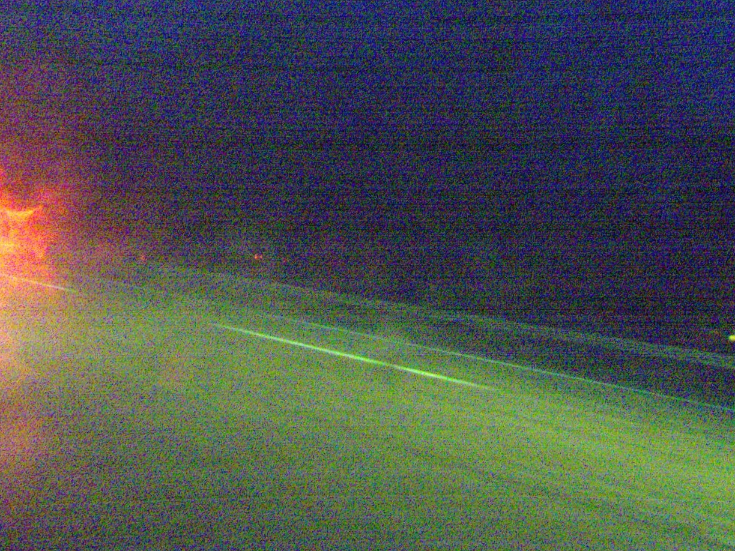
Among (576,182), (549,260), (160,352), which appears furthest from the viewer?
(549,260)

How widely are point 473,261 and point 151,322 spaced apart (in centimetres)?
1972

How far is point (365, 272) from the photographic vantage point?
136 ft

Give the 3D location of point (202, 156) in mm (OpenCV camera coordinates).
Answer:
(-10514, -7374, 39538)

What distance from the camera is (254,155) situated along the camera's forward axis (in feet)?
187

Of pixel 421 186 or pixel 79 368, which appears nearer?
pixel 79 368

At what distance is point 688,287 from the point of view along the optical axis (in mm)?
29516

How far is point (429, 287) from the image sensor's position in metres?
51.7

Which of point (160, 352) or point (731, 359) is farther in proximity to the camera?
point (731, 359)

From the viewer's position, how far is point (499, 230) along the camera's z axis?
29.4 meters

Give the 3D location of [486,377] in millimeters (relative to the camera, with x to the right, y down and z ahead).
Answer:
(2162, 1776, 10509)

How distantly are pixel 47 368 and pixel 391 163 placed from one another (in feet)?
108

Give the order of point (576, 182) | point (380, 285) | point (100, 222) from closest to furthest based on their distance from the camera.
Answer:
point (576, 182) → point (380, 285) → point (100, 222)

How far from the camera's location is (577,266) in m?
29.4

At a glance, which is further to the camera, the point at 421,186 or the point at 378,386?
the point at 421,186

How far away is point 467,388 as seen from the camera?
923cm

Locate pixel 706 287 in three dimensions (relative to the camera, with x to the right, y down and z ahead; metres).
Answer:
(17.39, 0.61, 28.76)

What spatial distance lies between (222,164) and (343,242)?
444 inches

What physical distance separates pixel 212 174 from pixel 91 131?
59.2ft

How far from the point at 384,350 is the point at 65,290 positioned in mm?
9574

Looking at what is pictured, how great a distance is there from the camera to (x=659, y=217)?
1264 inches

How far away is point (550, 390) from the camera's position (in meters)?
9.63

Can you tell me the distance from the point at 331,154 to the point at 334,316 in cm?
2840
